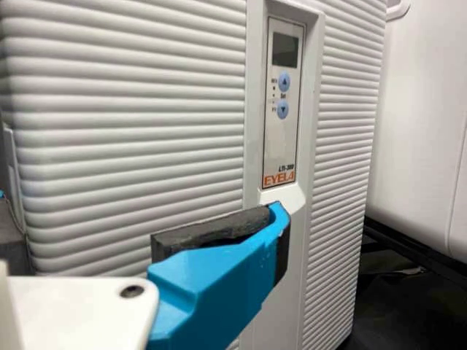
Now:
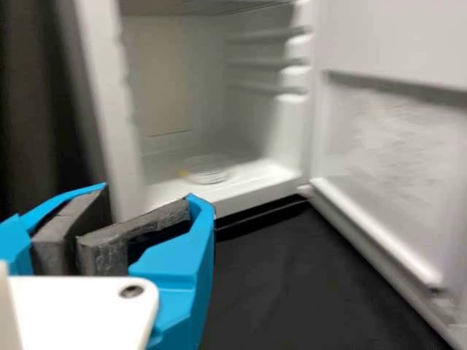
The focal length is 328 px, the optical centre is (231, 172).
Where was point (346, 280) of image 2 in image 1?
out of view
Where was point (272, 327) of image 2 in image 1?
out of view
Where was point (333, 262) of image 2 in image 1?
out of view
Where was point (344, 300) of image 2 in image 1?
out of view
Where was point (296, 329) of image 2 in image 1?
out of view
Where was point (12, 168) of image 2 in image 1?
out of view
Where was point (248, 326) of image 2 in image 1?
out of view
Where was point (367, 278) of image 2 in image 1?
out of view
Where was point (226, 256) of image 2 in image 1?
out of view
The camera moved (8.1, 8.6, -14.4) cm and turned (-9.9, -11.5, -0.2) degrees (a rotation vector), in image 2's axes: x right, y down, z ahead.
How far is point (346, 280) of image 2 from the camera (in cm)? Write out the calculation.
Same point in image 1: out of view, so can't triangulate
Estimated depth ≈ 40.0 cm
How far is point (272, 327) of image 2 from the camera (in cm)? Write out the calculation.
Same point in image 1: out of view, so can't triangulate
Estimated depth ≈ 34.8 cm
